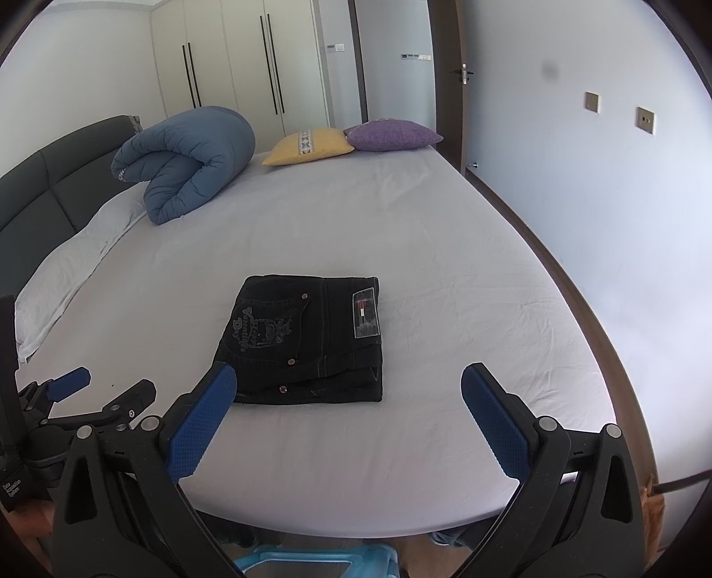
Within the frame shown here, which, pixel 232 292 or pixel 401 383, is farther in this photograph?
pixel 232 292

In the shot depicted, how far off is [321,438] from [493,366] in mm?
267

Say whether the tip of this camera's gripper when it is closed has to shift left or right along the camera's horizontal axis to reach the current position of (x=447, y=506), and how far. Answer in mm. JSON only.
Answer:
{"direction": "right", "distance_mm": 104}

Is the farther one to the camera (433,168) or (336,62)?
(336,62)

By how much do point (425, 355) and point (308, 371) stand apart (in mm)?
170

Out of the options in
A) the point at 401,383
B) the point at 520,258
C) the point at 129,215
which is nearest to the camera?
the point at 401,383

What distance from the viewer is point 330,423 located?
326mm

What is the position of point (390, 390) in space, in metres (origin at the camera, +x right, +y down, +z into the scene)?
(0.044, 0.135, 0.355)

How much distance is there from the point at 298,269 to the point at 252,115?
1.827 metres

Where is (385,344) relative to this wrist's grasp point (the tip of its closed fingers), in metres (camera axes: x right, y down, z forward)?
(0.041, 0.045, 0.280)

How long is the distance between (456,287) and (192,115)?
1133 millimetres

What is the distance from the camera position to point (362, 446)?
30.2cm

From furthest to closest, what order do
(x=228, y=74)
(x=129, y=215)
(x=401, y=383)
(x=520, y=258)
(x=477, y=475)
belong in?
(x=228, y=74)
(x=129, y=215)
(x=520, y=258)
(x=401, y=383)
(x=477, y=475)

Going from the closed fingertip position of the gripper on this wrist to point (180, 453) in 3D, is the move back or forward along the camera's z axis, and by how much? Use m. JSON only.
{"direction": "back", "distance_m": 0.067}

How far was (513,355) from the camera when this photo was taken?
0.369 meters

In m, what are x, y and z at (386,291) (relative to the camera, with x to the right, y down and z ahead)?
(0.052, 0.001, 0.490)

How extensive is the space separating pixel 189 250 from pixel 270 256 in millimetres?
278

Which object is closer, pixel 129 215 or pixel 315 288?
pixel 315 288

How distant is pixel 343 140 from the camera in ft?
3.468

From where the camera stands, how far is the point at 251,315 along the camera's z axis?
0.440 m

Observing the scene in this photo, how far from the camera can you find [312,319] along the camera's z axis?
432 mm

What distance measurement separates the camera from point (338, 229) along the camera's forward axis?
2.155 feet

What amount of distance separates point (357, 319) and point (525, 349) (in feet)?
0.910

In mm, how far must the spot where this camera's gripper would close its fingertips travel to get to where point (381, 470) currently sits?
235

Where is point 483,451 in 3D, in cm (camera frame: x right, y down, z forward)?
(16.1, 20.5, 27.8)

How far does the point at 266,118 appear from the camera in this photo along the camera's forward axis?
1.693 m

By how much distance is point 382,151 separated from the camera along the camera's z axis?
1066 mm
